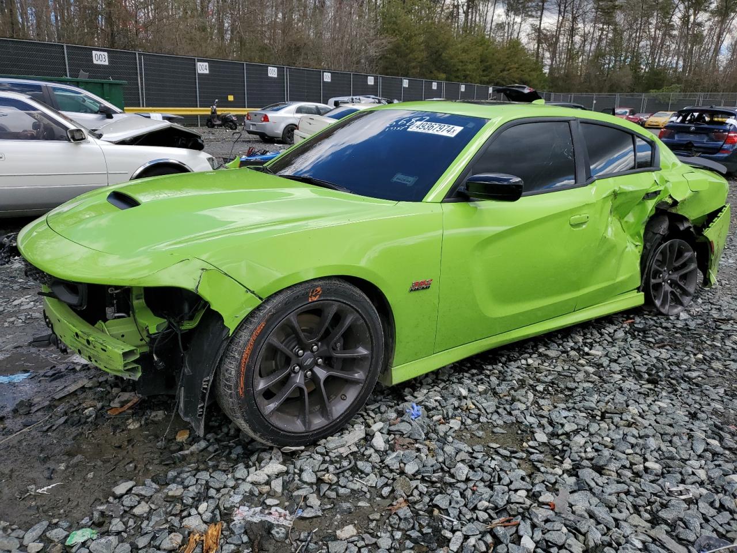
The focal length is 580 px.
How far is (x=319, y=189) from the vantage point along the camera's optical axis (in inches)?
120

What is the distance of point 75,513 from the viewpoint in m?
2.24

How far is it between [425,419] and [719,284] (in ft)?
13.6

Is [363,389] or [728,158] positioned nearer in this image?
[363,389]

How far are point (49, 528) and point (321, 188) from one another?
194cm

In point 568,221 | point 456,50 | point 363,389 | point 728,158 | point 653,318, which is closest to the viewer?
point 363,389

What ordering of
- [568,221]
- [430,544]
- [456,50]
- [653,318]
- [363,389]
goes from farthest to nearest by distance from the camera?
1. [456,50]
2. [653,318]
3. [568,221]
4. [363,389]
5. [430,544]

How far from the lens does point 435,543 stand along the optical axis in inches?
86.7

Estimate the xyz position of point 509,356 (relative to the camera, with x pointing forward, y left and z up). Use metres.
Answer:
(3.80, -0.92, -0.53)

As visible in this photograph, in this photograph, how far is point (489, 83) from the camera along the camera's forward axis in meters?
55.7

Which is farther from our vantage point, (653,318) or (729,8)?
(729,8)

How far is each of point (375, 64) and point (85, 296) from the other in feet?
146

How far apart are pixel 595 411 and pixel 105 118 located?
9.35 meters

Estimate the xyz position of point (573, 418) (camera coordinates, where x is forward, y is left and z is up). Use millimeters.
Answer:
(3104, -1095, -759)

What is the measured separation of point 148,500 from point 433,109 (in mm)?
2673

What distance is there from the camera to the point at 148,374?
2.41m

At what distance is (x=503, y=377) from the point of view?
3.52 m

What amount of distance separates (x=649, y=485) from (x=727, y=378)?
1.52 metres

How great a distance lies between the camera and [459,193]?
303 centimetres

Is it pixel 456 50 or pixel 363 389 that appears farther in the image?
pixel 456 50

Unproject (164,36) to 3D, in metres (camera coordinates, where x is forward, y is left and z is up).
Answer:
(27.92, 9.82, 11.54)

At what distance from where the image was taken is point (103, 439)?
2.71 metres

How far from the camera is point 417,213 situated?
2.84 m
